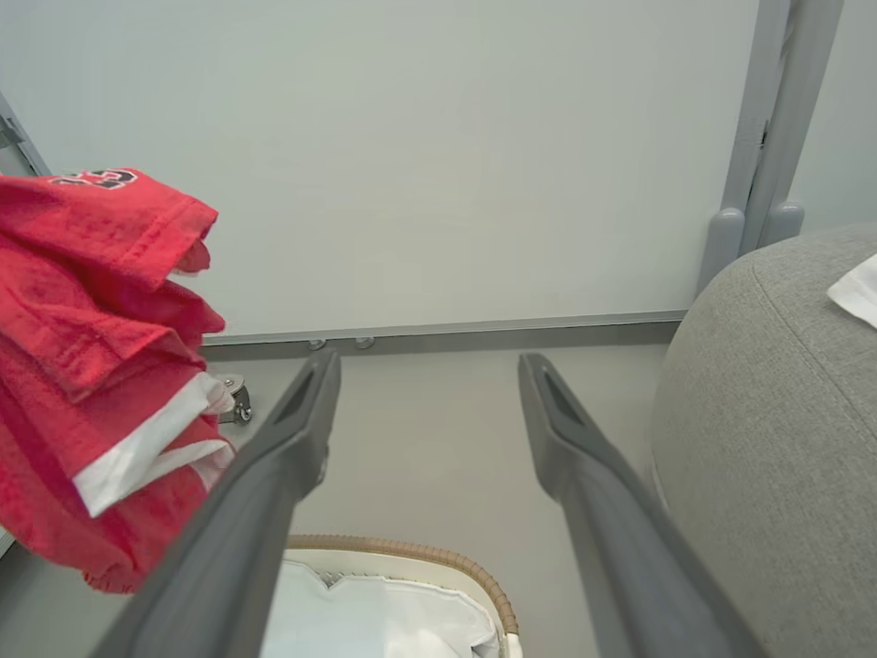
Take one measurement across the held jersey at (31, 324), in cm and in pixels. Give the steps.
Real size ≈ 15.4 cm
Edge pixels: (26, 177), (39, 555)
Size in the image = √((39 - 26)² + (555 - 177)²) = 378 px
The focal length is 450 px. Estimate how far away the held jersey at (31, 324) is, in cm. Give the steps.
Distance from the camera = focal length · real size / size in the image = 450 · 15.4 / 378 = 18.3 cm
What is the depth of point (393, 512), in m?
0.622
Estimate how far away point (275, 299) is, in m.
0.792
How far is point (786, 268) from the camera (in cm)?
30.4
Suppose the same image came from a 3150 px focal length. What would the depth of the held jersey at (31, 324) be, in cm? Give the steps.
Distance from the camera = focal length · real size / size in the image = 3150 · 15.4 / 378 = 128.3 cm
